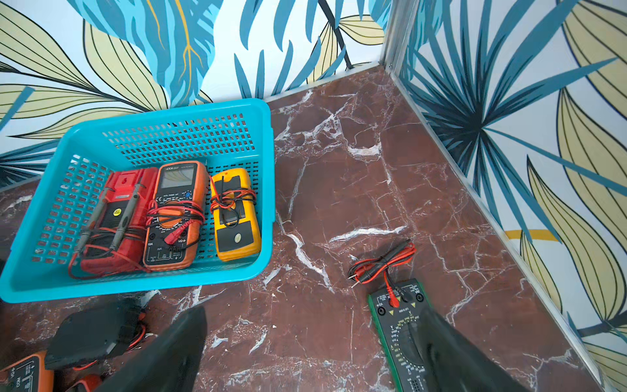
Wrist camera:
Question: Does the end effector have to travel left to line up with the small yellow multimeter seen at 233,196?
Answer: Yes.

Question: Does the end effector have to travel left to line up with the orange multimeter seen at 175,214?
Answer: Yes.

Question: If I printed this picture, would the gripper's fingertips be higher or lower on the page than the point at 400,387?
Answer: Higher.

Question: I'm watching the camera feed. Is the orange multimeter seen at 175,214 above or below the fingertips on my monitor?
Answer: Above.

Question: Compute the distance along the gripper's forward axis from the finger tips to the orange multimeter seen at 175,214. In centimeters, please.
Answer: 23.8

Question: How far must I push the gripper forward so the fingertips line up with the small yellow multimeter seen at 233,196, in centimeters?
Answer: 26.2

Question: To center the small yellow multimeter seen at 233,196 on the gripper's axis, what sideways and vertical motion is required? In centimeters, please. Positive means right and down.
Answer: [-12.6, 8.1]

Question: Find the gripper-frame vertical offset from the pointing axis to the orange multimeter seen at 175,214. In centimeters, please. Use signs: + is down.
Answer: 9.8

